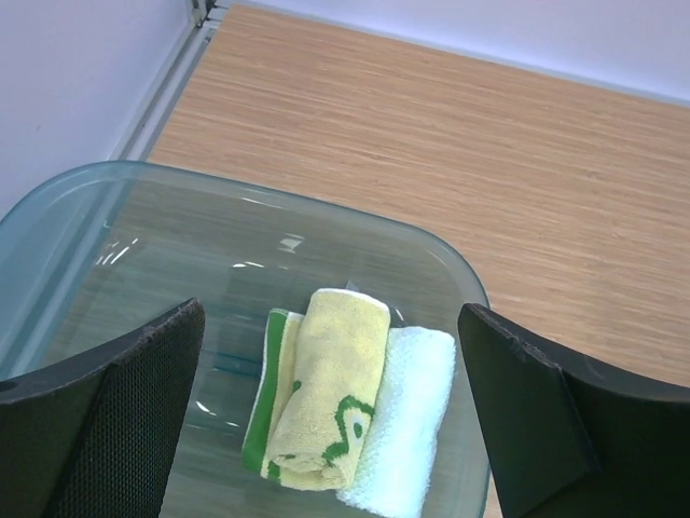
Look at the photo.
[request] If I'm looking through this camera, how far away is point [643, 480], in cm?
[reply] 6.5 cm.
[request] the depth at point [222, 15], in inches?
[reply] 22.7 in.
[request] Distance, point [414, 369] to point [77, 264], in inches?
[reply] 11.9 in.
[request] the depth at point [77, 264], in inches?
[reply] 14.6 in.
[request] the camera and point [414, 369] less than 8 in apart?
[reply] No.
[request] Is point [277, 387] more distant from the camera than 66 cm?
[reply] No.
